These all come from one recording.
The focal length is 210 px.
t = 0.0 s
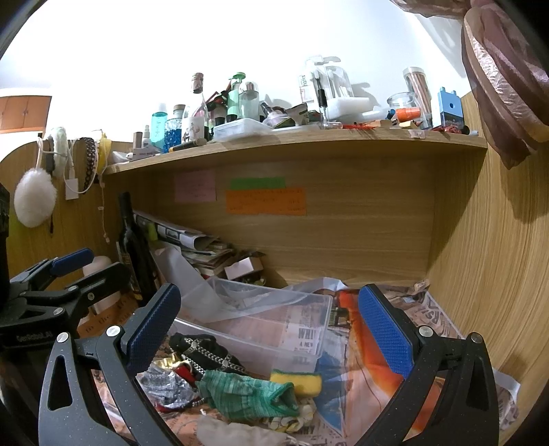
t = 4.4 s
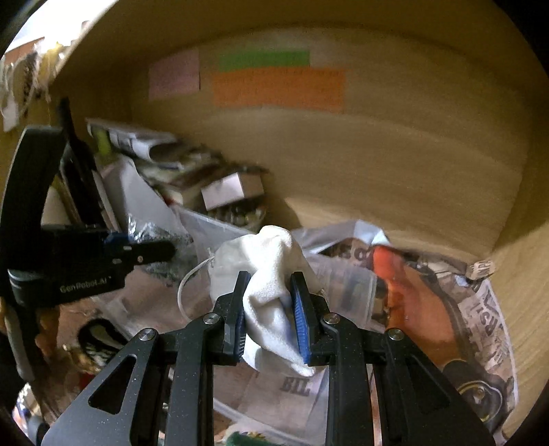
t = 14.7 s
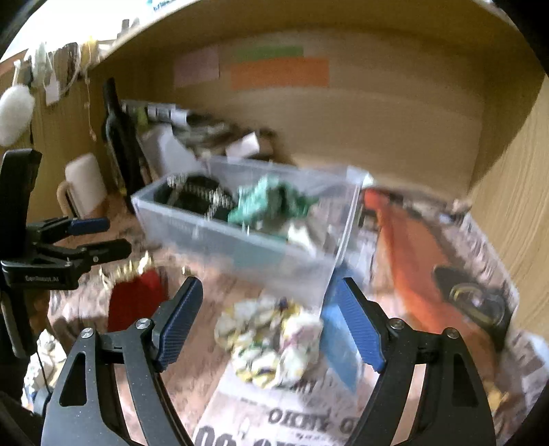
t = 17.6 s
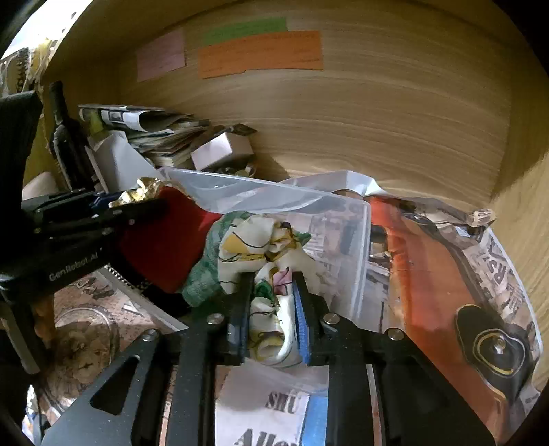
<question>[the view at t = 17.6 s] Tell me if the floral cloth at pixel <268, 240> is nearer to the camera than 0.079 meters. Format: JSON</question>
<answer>{"estimate": false}</answer>
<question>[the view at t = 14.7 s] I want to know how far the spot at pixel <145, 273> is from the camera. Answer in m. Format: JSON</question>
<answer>{"estimate_m": 0.208}</answer>
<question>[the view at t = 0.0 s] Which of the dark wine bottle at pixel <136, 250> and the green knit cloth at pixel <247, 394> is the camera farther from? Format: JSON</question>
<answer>{"estimate": "dark wine bottle"}</answer>
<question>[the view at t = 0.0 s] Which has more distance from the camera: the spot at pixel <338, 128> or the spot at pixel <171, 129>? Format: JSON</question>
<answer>{"estimate": "spot at pixel <171, 129>"}</answer>
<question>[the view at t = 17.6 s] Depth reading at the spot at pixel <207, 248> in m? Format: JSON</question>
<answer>{"estimate_m": 0.127}</answer>
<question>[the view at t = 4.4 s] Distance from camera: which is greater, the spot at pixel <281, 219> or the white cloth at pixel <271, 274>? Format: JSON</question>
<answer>{"estimate": "spot at pixel <281, 219>"}</answer>
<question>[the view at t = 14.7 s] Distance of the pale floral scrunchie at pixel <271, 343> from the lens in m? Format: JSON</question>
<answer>{"estimate_m": 0.151}</answer>
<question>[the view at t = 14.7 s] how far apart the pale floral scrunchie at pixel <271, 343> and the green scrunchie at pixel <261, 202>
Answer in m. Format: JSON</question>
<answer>{"estimate_m": 0.127}</answer>
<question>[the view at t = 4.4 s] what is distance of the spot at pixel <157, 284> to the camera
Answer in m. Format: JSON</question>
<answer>{"estimate_m": 0.248}</answer>
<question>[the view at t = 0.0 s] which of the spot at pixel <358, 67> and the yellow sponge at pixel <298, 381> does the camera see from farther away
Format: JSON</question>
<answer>{"estimate": "spot at pixel <358, 67>"}</answer>
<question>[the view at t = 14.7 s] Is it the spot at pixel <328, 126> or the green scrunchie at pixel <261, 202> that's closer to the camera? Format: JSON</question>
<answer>{"estimate": "green scrunchie at pixel <261, 202>"}</answer>
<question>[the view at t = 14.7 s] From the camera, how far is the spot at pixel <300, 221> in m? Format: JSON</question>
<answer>{"estimate_m": 0.222}</answer>
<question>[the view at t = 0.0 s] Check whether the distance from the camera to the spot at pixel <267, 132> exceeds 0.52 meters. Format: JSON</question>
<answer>{"estimate": false}</answer>
